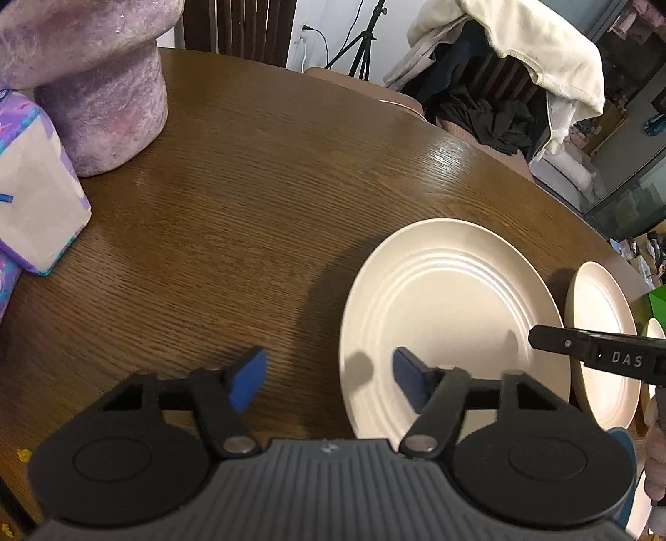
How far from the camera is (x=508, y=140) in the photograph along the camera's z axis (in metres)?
0.839

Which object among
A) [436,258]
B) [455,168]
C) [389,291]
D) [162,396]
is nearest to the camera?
[162,396]

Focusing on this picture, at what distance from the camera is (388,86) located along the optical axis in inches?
35.45

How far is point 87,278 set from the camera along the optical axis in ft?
0.514

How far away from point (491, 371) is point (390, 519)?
199 millimetres

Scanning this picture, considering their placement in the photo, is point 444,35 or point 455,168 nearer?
point 455,168

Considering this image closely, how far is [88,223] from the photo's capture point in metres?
0.170

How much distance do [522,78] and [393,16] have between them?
60.7 cm

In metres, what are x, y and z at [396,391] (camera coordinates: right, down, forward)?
(0.039, 0.068, 0.175)

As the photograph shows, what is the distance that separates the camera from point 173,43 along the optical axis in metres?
0.329

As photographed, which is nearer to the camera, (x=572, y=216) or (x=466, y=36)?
(x=572, y=216)

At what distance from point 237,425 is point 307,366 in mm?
112

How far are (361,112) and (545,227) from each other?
0.254 m

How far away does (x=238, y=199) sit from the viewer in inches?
8.23

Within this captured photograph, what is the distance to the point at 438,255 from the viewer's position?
218 millimetres

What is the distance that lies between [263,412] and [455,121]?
3.121 feet

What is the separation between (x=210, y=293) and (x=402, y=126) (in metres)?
0.257

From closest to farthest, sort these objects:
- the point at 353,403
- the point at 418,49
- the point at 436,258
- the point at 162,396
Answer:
1. the point at 162,396
2. the point at 353,403
3. the point at 436,258
4. the point at 418,49

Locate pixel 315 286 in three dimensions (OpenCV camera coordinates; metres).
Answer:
(-0.010, 0.005, 0.199)

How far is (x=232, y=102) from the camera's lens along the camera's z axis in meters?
0.250

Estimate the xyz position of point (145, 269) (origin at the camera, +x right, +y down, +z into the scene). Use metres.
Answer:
(-0.117, -0.005, 0.172)

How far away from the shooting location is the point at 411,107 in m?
0.816

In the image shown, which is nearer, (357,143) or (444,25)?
(357,143)
